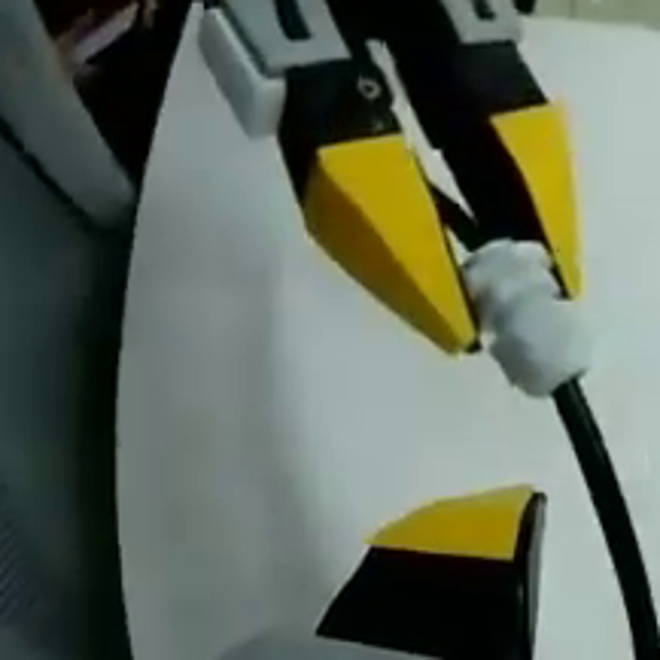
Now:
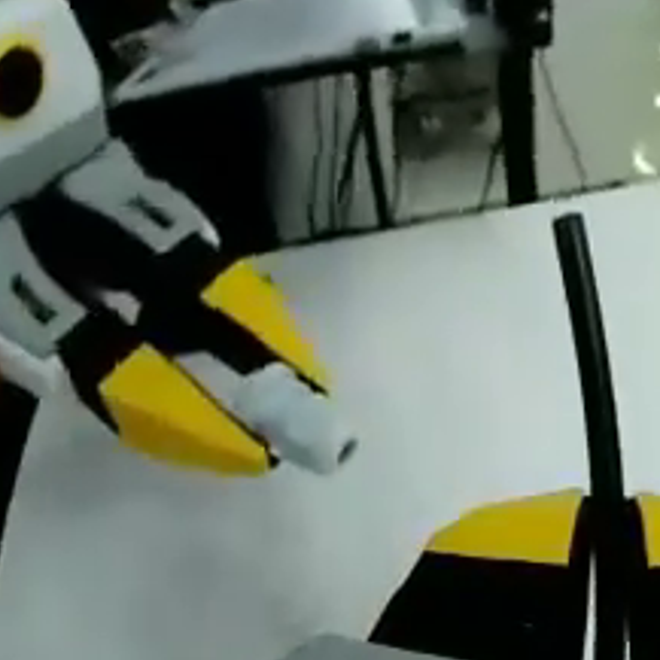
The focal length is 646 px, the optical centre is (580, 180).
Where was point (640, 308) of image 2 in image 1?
[615, 95]
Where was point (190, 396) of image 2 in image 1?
moved
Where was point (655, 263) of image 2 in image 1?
[626, 74]
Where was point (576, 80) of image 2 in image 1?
out of view
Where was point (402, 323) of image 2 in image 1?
hidden
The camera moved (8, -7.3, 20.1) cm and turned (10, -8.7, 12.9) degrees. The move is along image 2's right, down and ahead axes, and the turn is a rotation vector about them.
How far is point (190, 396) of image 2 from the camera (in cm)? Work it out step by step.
In image 1: it moved, so can't triangulate
Estimated depth ≈ 13.8 cm
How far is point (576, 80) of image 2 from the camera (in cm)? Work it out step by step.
In image 1: out of view, so can't triangulate
Estimated depth ≈ 199.2 cm
